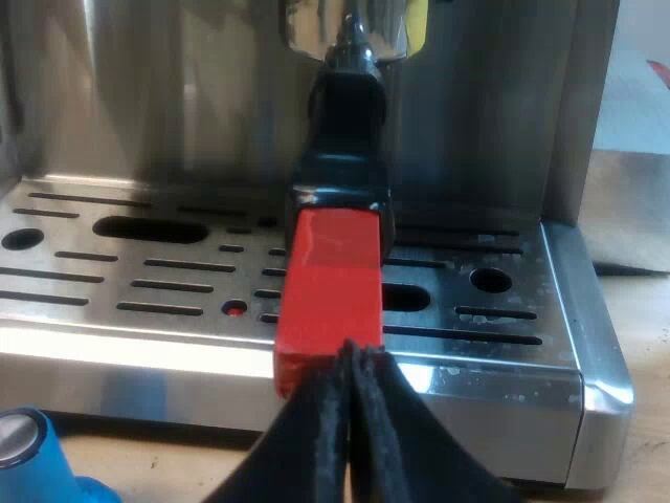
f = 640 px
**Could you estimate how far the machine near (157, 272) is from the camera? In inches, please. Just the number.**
11.5

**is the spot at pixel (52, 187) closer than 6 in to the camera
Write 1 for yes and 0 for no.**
0

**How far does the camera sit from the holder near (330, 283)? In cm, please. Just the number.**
14.1

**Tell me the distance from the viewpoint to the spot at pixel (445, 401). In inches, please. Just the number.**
9.3

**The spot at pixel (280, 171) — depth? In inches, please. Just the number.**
13.1

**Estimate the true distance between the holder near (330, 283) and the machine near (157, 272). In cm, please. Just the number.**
17.2

